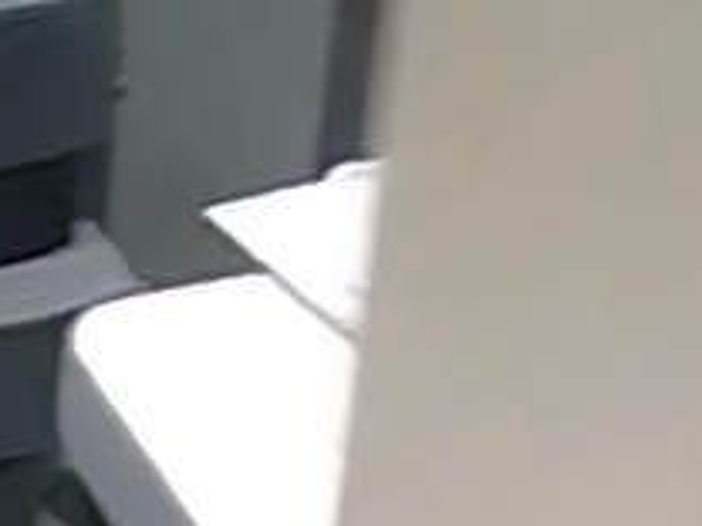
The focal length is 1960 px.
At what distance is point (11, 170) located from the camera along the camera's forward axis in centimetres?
81.7

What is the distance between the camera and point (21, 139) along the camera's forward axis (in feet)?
2.648

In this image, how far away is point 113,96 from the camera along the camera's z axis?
31.86 inches

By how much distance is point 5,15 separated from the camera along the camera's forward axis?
2.581 ft

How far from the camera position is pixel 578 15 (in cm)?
10.0

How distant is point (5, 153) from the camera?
0.808 m

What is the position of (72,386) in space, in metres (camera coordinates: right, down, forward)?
(-0.097, 0.043, 0.673)

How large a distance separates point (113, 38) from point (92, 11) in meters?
0.014

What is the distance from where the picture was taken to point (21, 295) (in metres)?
0.879

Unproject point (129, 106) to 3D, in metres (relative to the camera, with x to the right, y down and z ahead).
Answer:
(-0.092, -0.066, 0.817)

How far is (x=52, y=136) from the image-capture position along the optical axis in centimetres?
80.9

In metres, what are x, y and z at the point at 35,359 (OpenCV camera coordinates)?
(-0.133, 0.040, 0.817)

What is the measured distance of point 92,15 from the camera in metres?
0.799
